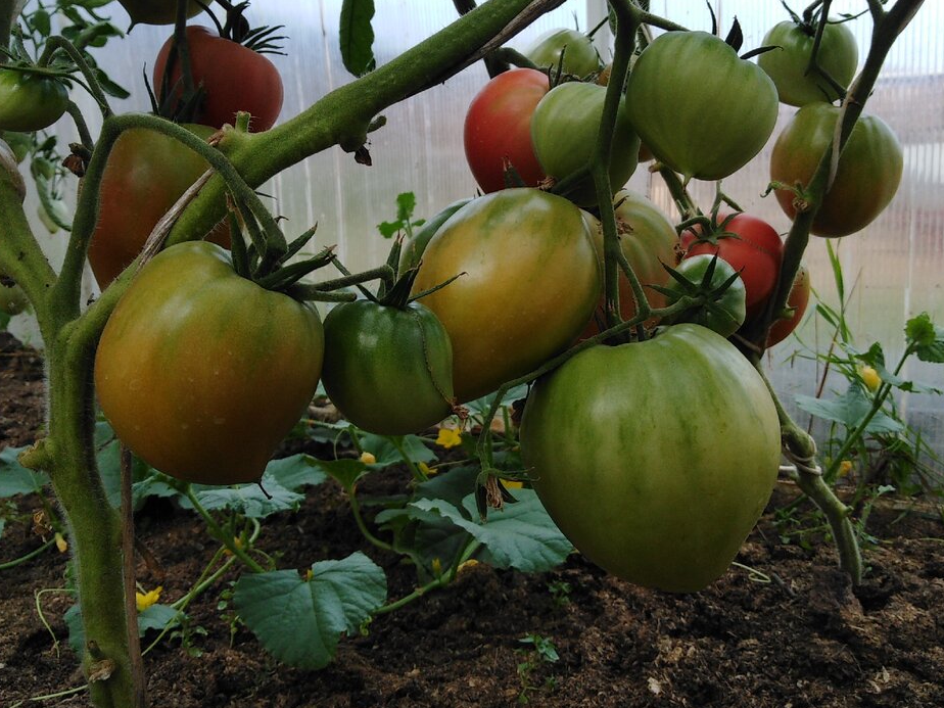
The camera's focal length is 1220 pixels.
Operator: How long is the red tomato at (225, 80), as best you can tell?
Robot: I'd say 63 millimetres.
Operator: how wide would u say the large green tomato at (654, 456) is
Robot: It measures about 96 millimetres.
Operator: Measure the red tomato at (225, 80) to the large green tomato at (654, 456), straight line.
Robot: ~274 millimetres
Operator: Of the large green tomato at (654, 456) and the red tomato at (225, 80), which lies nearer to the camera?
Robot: The large green tomato sits closer.
